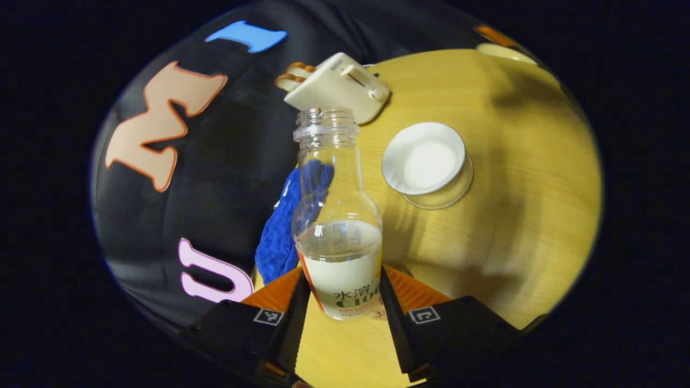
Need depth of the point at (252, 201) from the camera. 17.0 in.
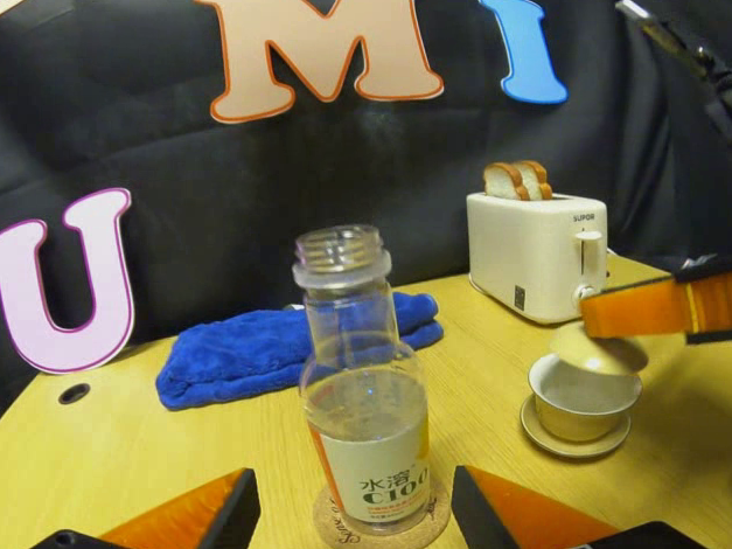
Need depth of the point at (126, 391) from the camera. 14.2 in.
